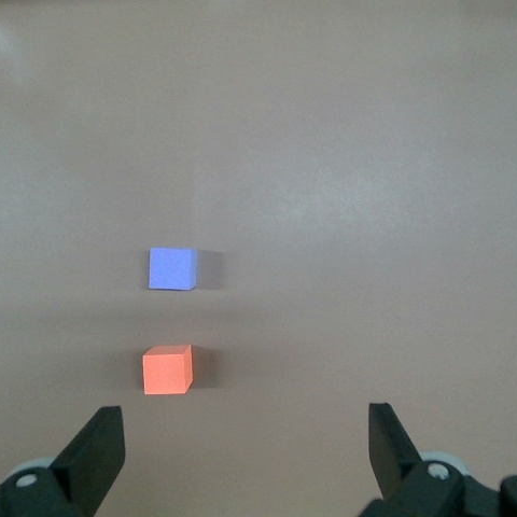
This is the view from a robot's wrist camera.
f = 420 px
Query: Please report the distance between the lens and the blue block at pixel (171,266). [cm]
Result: About 62 centimetres.
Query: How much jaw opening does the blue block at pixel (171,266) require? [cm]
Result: About 7 centimetres.
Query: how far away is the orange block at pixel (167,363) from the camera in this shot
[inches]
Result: About 25 inches.
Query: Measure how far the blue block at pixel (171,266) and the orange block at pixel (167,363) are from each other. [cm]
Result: About 15 centimetres.
